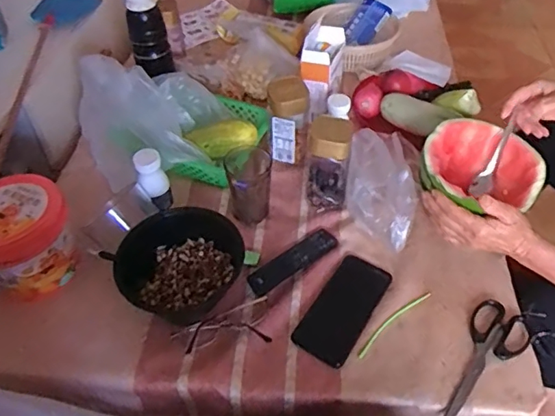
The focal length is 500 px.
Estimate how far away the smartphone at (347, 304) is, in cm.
70.0
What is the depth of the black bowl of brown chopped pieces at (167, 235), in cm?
70.0
